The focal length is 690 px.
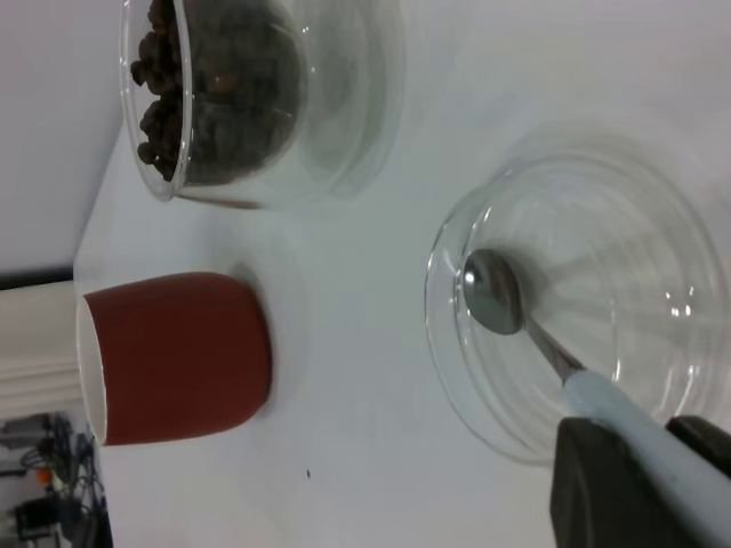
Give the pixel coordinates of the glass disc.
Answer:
[571, 331]

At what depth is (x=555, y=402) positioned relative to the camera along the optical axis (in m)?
0.206

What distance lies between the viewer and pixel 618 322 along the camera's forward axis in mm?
185

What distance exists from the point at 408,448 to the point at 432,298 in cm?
6.6

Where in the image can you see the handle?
(641,438)

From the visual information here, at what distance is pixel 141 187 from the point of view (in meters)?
0.592

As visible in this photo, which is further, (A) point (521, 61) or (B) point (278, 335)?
(B) point (278, 335)

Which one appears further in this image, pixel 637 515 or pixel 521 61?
pixel 521 61

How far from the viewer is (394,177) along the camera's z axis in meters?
0.265

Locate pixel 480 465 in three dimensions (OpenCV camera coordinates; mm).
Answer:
(42, 64, 241)

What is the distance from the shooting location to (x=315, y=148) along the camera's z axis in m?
0.315

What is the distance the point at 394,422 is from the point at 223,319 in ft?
0.422

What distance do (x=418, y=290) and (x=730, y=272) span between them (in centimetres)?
12.0

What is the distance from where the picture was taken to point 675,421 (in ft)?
0.404

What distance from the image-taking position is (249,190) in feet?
1.270

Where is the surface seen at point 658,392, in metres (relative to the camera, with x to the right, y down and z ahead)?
(0.075, 0.028, 0.177)

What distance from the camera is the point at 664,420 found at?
0.177 meters

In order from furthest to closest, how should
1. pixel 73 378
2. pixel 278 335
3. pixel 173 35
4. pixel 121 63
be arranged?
pixel 73 378 → pixel 278 335 → pixel 121 63 → pixel 173 35

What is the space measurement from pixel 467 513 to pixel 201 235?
0.285 m
